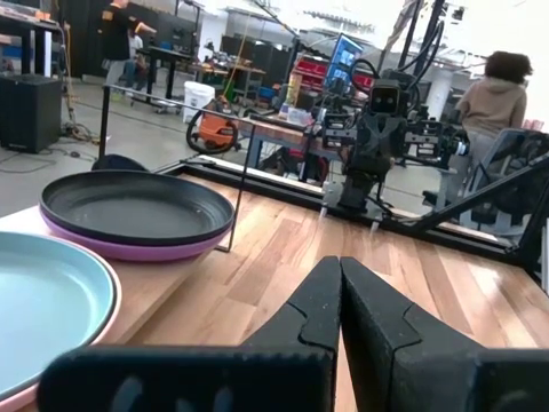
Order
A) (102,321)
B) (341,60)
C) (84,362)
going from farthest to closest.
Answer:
(341,60)
(102,321)
(84,362)

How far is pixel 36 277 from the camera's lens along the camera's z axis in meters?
0.32

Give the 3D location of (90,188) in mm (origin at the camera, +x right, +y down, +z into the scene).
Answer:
(-217, -21, 461)

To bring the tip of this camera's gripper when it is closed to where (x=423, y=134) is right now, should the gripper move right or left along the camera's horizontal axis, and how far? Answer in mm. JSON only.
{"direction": "right", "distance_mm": 214}

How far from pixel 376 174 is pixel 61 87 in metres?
3.53

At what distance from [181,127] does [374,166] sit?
4660mm

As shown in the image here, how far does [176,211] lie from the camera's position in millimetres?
486

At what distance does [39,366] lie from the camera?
0.24 metres

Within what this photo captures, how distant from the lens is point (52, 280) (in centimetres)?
32.0

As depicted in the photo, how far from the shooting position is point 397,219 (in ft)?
2.49

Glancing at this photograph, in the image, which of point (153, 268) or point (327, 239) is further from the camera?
point (327, 239)

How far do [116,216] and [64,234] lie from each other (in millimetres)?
88

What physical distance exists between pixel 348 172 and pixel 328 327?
0.70 metres

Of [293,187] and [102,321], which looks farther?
[293,187]

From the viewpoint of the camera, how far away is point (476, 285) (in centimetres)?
58.6

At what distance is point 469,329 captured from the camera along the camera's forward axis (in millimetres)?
460

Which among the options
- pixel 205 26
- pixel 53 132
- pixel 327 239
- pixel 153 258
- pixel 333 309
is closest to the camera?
pixel 333 309

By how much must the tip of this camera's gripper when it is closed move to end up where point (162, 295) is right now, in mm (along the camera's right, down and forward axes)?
(-120, 61, 236)

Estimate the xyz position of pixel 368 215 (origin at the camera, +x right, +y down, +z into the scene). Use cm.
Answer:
(19.3, 2.0, 74.2)

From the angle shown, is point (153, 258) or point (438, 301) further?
point (438, 301)

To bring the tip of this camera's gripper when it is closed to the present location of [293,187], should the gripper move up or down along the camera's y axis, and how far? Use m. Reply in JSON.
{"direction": "up", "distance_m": 0.063}

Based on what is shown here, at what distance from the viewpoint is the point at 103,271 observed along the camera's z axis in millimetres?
311

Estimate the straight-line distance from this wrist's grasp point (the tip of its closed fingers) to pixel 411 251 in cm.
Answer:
61.4

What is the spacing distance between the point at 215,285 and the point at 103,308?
0.574 ft

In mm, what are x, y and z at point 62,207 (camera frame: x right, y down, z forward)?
(-222, 2, 410)

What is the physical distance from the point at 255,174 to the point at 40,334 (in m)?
0.63

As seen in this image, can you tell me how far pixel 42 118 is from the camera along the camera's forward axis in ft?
10.41
